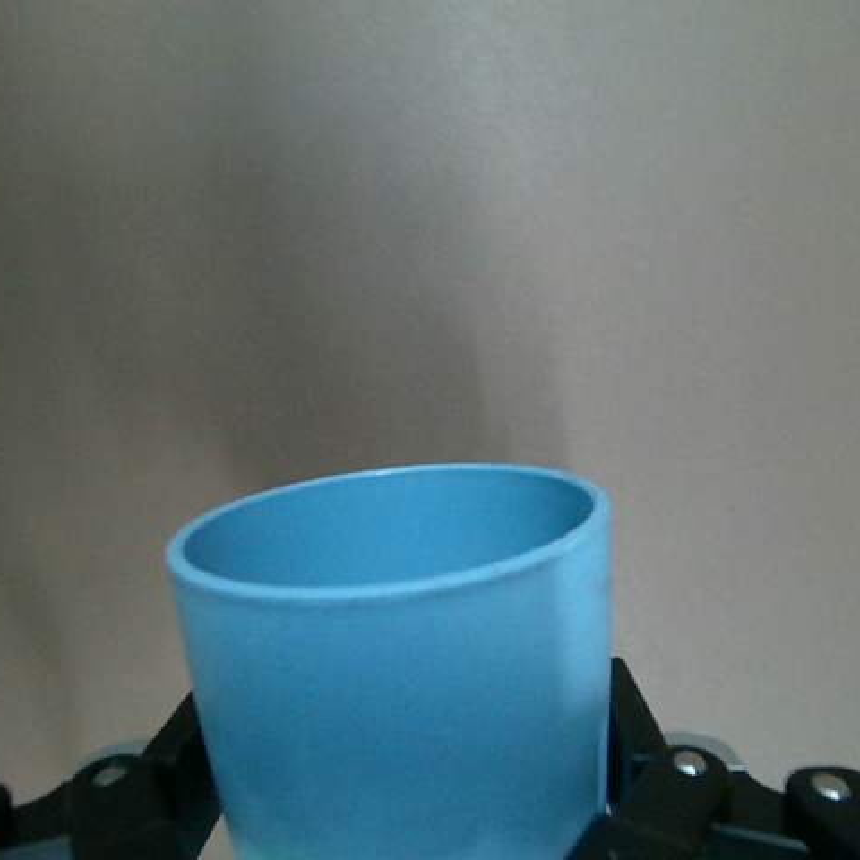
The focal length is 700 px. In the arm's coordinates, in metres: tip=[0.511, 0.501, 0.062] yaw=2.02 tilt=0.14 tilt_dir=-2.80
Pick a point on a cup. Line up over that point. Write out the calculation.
Cup: pixel (396, 627)
Where the gripper would land: (421, 685)
Error right in the picture ≈ 0.000 m
Error up in the picture ≈ 0.031 m
Picture right, in the arm's axes = (cos(yaw), sin(yaw)) = (cos(2.02), sin(2.02)) = (-0.434, 0.901)
Picture up, in the arm's axes = (-sin(yaw), cos(yaw)) = (-0.901, -0.434)
Move = error right × picture right + error up × picture up = 0.000 × (-0.434, 0.901) + 0.031 × (-0.901, -0.434) = (-0.028, -0.013) m
New position = tip + move = (0.511, 0.501) + (-0.028, -0.013) = (0.483, 0.488) m
Distance to move = √((-0.028)² + (-0.013)²) = 0.031 m
Lined up already (within 0.02 m)? 0.031 ≥ 0.02, so no
